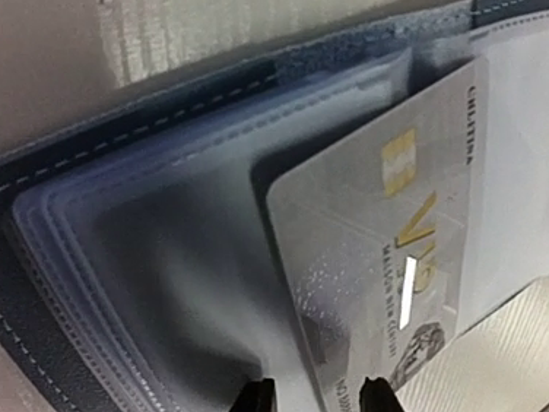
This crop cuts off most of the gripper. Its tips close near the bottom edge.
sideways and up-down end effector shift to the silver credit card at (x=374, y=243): Right by 1 cm, then up by 3 cm.
